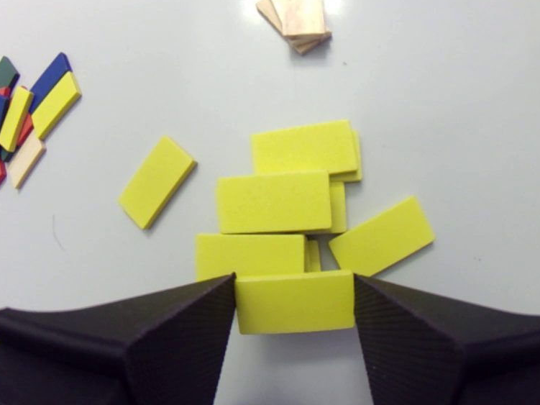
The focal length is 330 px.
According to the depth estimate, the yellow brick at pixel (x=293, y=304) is 0.138 metres from the camera.
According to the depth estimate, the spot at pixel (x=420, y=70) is 0.132 metres from the camera.
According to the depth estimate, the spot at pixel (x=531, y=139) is 0.119 metres from the camera.
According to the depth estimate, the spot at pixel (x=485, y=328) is 0.057 metres from the camera.
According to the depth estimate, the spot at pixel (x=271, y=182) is 0.120 metres from the camera.
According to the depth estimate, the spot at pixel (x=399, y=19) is 0.134 metres from the camera.
